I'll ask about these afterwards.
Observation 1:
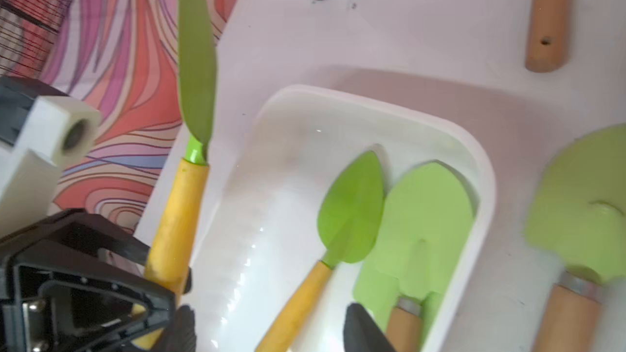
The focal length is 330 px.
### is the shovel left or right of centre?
right

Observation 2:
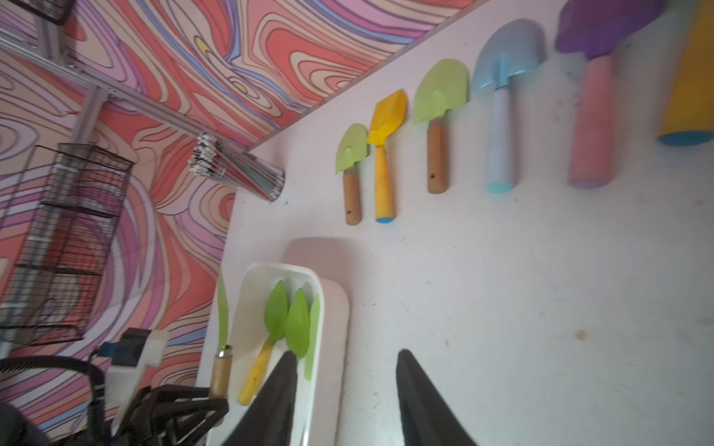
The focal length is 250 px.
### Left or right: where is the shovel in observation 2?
right

